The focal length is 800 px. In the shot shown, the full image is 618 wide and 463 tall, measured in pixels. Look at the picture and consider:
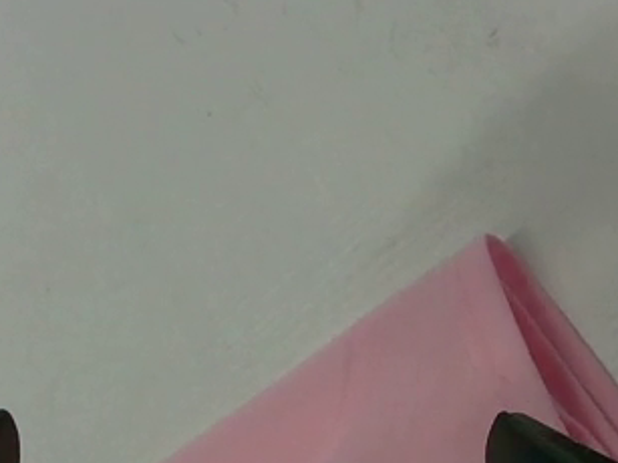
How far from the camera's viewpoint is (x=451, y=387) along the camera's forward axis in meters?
0.272

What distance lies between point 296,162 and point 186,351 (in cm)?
9.4

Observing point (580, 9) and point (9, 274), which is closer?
point (580, 9)

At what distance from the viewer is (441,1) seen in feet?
1.010

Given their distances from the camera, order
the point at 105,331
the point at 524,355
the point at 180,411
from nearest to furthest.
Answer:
the point at 524,355 < the point at 180,411 < the point at 105,331

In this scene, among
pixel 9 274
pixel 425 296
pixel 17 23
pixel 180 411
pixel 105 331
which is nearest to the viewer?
pixel 425 296

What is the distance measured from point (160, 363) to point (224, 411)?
0.043 metres

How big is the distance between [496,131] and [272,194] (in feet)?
0.310

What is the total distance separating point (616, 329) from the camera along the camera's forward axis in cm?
24.9

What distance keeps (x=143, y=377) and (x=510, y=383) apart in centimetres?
16.7

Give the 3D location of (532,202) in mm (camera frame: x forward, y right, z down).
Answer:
(272, 74, -9)

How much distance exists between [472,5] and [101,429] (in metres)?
0.240

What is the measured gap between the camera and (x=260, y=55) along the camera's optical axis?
352mm

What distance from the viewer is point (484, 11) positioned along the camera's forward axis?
0.298 m

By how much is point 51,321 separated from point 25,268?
1.49 inches

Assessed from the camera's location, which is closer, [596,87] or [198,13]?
[596,87]

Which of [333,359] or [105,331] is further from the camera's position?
[105,331]

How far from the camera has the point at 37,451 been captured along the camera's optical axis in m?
0.380

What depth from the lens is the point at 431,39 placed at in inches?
12.07

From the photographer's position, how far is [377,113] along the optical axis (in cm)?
31.3

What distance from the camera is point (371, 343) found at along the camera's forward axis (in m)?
0.292

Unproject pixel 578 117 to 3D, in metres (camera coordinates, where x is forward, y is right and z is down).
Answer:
(0.270, 0.087, -0.036)

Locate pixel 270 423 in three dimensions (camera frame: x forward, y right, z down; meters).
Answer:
(0.309, -0.015, 0.076)
